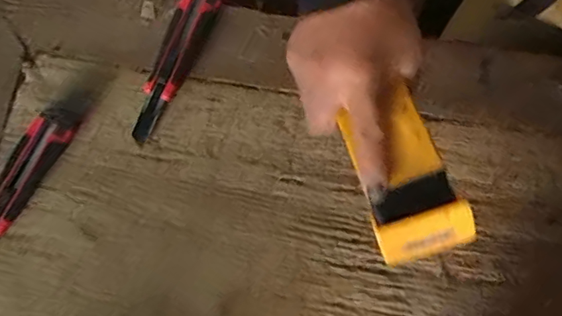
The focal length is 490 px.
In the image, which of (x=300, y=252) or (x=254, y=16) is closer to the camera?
(x=300, y=252)

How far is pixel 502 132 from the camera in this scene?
50.0 cm

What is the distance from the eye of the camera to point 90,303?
45.3cm

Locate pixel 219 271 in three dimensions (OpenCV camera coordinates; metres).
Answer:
(-0.058, 0.108, 0.467)

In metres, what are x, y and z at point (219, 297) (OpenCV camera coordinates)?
(-0.058, 0.131, 0.462)

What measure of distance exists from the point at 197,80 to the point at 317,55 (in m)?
0.20

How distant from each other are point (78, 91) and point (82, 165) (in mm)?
78

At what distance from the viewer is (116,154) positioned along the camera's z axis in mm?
487

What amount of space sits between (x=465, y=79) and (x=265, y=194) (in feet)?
0.79

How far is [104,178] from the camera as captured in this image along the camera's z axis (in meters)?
0.48

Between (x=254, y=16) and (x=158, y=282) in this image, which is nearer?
(x=158, y=282)

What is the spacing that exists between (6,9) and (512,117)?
536mm

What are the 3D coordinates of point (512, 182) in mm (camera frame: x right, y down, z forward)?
(231, 24, 489)

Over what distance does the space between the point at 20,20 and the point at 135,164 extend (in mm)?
194

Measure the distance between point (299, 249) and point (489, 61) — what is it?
28.1cm

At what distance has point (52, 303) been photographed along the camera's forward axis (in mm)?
450

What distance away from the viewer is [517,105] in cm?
50.8

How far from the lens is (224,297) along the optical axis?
1.516ft

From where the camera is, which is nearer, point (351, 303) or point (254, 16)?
point (351, 303)

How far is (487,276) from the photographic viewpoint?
46.9 centimetres

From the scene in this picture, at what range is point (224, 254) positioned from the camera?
470mm
